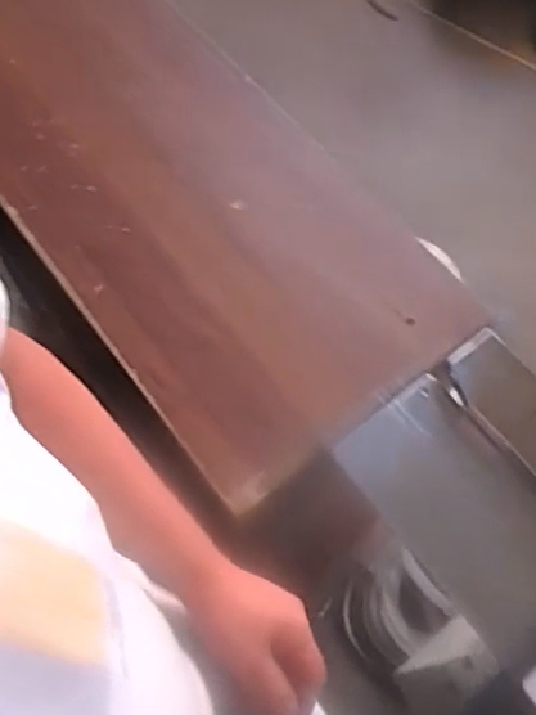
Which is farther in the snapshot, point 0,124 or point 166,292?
point 0,124

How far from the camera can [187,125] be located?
3.061ft

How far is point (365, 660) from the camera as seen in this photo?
1.505 meters

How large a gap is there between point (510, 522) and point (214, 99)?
0.603m

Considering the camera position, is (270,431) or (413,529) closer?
(270,431)

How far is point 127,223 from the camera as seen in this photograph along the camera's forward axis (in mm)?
874

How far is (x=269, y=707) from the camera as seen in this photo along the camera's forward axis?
2.132ft

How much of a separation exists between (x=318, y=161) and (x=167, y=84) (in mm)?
225

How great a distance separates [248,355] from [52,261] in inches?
9.97

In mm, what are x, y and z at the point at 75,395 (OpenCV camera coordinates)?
(-153, 30, 609)

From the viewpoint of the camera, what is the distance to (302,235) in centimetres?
86.8

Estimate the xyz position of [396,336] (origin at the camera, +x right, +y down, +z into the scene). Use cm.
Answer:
(13.4, -2.3, 80.4)

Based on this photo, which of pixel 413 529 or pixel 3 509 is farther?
pixel 413 529

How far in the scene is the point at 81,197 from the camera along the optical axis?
2.925 feet

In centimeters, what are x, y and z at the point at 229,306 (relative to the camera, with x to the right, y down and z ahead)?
(-4.2, -5.5, 82.8)

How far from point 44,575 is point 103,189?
0.640 m

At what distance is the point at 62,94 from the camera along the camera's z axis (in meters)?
0.959

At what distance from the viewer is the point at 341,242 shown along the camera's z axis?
86.7 centimetres

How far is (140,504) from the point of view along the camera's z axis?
63.4 cm

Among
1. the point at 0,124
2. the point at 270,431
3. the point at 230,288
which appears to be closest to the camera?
the point at 270,431

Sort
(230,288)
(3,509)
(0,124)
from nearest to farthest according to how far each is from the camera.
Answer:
1. (3,509)
2. (230,288)
3. (0,124)

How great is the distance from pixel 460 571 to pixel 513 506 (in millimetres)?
100

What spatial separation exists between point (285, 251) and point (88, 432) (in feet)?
1.121
